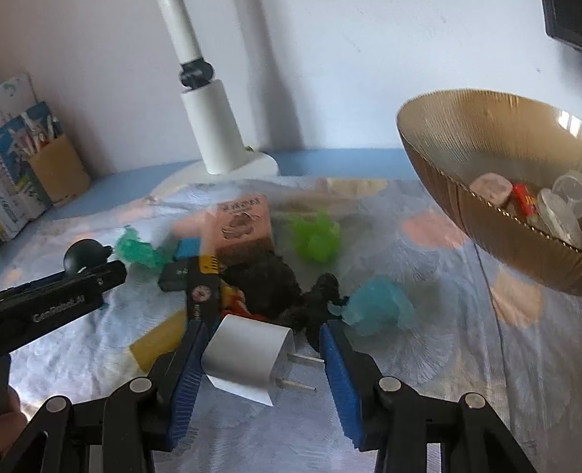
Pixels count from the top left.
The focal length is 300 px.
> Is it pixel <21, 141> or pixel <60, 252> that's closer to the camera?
pixel <60, 252>
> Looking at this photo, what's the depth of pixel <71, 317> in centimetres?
11.8
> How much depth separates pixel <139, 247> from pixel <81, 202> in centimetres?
22.4
